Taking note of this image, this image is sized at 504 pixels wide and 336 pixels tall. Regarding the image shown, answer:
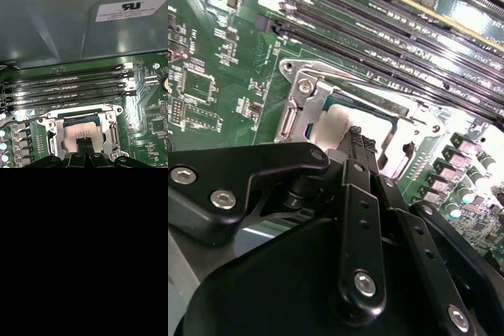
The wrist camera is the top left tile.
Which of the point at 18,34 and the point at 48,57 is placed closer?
the point at 18,34

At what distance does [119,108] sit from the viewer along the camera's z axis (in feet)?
0.597

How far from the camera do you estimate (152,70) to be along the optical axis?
0.186m

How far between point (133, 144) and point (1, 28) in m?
0.179

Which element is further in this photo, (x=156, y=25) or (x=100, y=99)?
(x=100, y=99)

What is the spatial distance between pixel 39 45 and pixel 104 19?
0.053 meters

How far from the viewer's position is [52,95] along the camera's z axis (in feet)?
0.574

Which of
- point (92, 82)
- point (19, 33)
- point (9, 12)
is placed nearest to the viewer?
point (9, 12)

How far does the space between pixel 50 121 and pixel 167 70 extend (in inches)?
6.01

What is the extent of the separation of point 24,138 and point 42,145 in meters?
0.023

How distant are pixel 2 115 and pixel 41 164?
0.093 m

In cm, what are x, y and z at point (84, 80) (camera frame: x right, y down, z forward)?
(0.0, -0.4, 17.8)

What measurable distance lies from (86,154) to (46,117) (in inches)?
2.75

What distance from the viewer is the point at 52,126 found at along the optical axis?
0.553 feet

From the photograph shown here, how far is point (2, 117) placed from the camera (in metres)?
0.164

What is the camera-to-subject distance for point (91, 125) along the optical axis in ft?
0.557

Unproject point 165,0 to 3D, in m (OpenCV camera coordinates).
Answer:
(0.036, -0.037, 0.069)

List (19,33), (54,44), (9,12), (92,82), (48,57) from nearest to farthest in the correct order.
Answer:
(9,12)
(19,33)
(54,44)
(48,57)
(92,82)

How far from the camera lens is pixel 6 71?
0.171 meters

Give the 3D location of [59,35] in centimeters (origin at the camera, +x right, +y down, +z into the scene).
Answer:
(-1.5, -3.0, 9.2)

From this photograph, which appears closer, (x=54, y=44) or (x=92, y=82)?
(x=54, y=44)

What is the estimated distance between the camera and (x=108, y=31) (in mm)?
96

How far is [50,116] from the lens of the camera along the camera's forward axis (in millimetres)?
174
